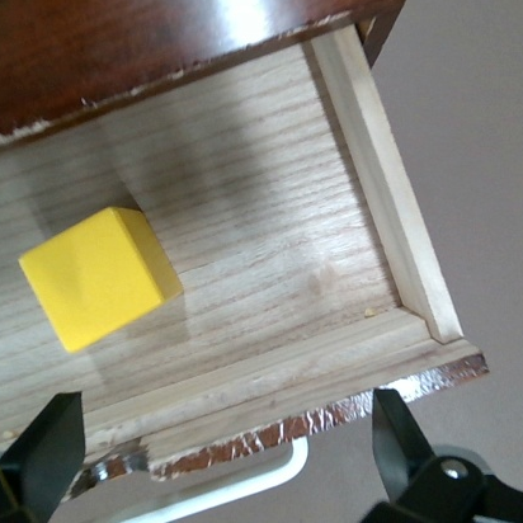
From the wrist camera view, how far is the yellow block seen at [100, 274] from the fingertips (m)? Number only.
0.087
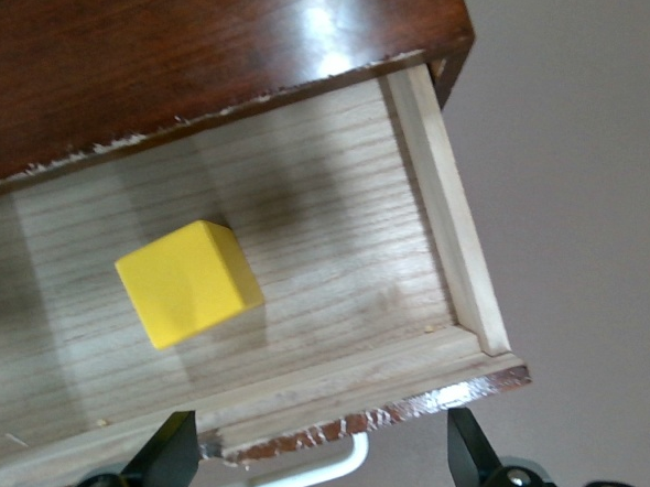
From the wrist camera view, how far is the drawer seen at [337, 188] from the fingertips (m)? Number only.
0.138
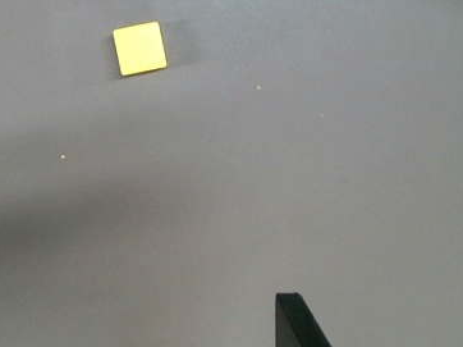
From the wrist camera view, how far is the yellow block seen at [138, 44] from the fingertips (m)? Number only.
0.391
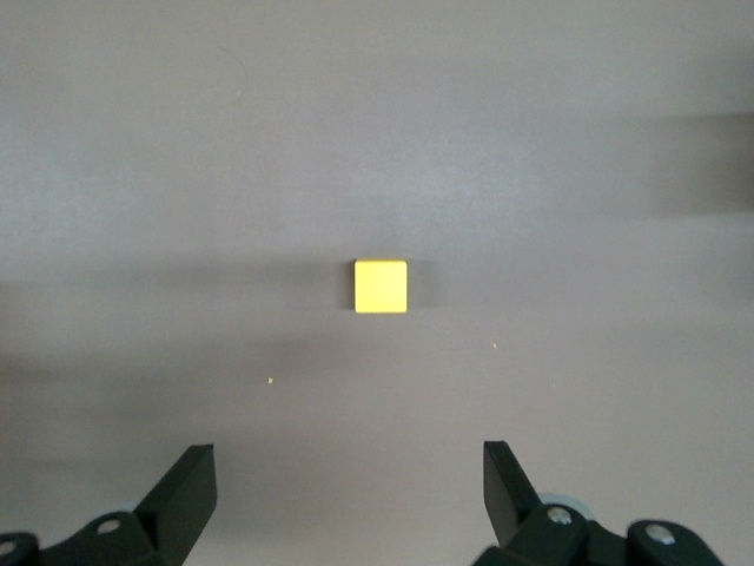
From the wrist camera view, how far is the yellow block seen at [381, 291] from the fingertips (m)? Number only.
0.278
